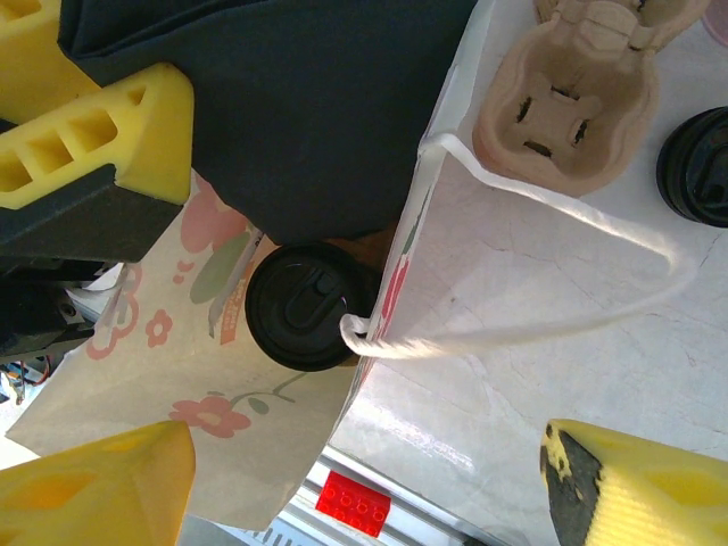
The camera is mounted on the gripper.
Relative to the gripper's fingertips, the closer of the tan cup carrier and the white flowered paper bag at (205, 410) is the white flowered paper bag.
Distance to the camera of the white flowered paper bag at (205, 410), compared with the loose black lid: closer.
The loose black lid, when compared with the tan cup carrier in the photo, sits on the right.
Along the image's vertical axis, the white flowered paper bag at (205, 410) is displaced from the loose black lid in this direction: down.
